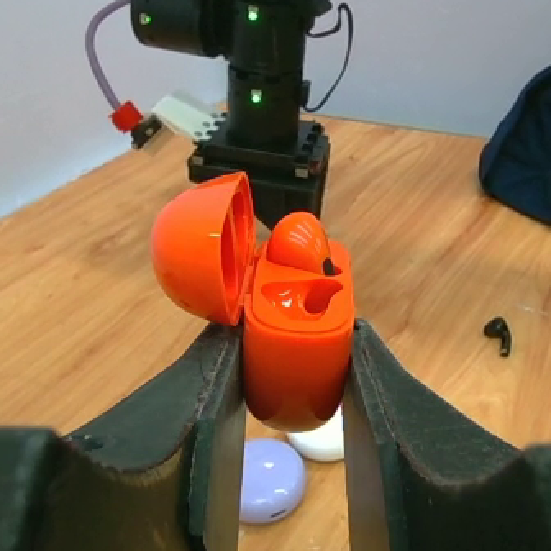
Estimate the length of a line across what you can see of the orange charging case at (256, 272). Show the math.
True size ≈ 4.7 cm
Opposite edges: (196, 187), (342, 391)
Size in pixels = sqrt((342 - 196)^2 + (391 - 187)^2) = 251 px
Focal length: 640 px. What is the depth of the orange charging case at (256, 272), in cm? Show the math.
Distance from the camera = focal length * true size / size in pixels = 640 * 4.7 / 251 = 12.0 cm
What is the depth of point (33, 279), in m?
0.572
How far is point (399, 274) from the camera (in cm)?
52.4
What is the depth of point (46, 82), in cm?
72.8
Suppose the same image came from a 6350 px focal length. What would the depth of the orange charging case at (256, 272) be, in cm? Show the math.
Distance from the camera = focal length * true size / size in pixels = 6350 * 4.7 / 251 = 118.9 cm
